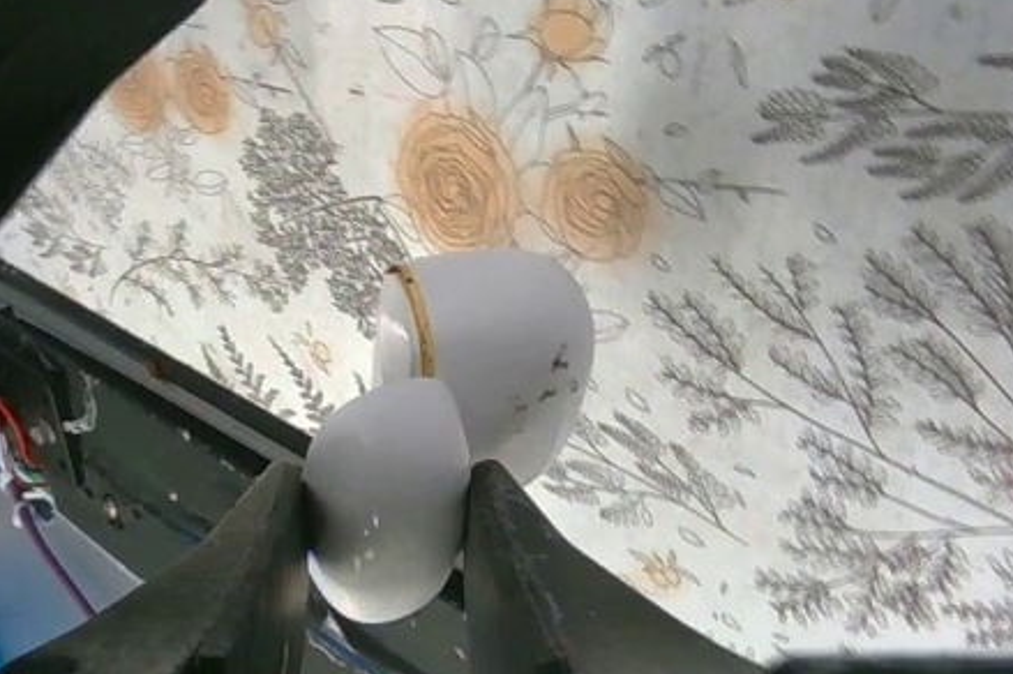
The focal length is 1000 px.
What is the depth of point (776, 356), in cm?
20.6
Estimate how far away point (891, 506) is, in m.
0.201
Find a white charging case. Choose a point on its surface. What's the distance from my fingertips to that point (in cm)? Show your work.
Where the fingertips would meet: at (386, 478), depth ≈ 14.9 cm
White charging case: at (444, 414), depth ≈ 12.9 cm
Forward = object depth - fingertip depth = 12.9 - 14.9 = -2.0 cm
Right of the fingertips ≈ 0.7 cm
Down from the fingertips ≈ -1.1 cm
Straight-line distance = √(forward² + right² + down²) = √((-2.0)² + 0.7² + (-1.1)²) = 2.4 cm
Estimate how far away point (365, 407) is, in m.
0.129
